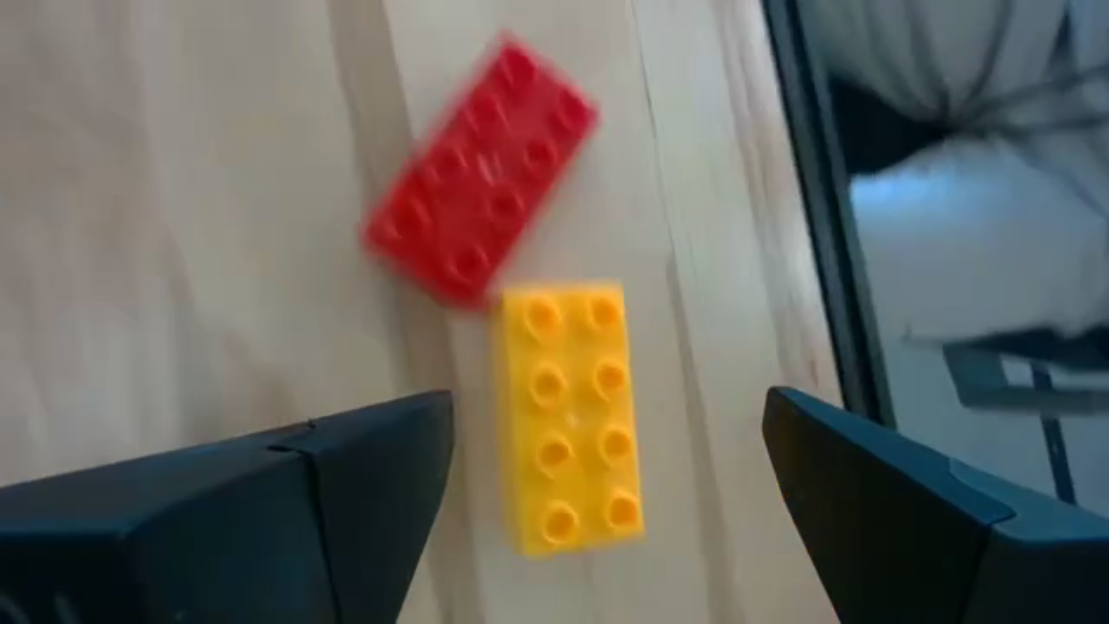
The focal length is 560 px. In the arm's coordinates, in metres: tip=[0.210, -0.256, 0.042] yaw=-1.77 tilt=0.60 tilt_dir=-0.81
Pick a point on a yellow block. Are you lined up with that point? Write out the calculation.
Yellow block: at (567, 415)
Where the gripper would land, going straight down: (568, 411)
Gap right in the picture ≈ 0.000 m
Gap up in the picture ≈ -0.001 m
Picture right, in the arm's axes = (cos(yaw), sin(yaw)) = (cos(-1.77), sin(-1.77)) = (-0.198, -0.980)
Picture up, in the arm's axes = (-sin(yaw), cos(yaw)) = (0.980, -0.198)
Move = gap right × picture right + gap up × picture up = 0.000 × (-0.198, -0.980) + (-0.001) × (0.980, -0.198) = (-0.001, 0.000) m
Goal = tip + move = (0.210, -0.256) + (-0.001, 0.000) = (0.209, -0.256) m
Distance to move = √((-0.001)² + 0.000²) = 0.001 m
Lined up (within 0.02 m)? 0.001 < 0.02, so yes
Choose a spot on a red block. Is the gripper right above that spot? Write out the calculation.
Red block: at (447, 222)
Where the gripper would land, going straight down: (568, 411)
Gap right in the picture ≈ -0.029 m
Gap up in the picture ≈ 0.042 m
Picture right, in the arm's axes = (cos(yaw), sin(yaw)) = (cos(-1.77), sin(-1.77)) = (-0.198, -0.980)
Picture up, in the arm's axes = (-sin(yaw), cos(yaw)) = (0.980, -0.198)
Move = gap right × picture right + gap up × picture up = -0.029 × (-0.198, -0.980) + 0.042 × (0.980, -0.198) = (0.047, 0.020) m
Goal = tip + move = (0.210, -0.256) + (0.047, 0.020) = (0.257, -0.236) m
Distance to move = √(0.047² + 0.020²) = 0.051 m
Lined up (within 0.02 m)? 0.051 ≥ 0.02, so no
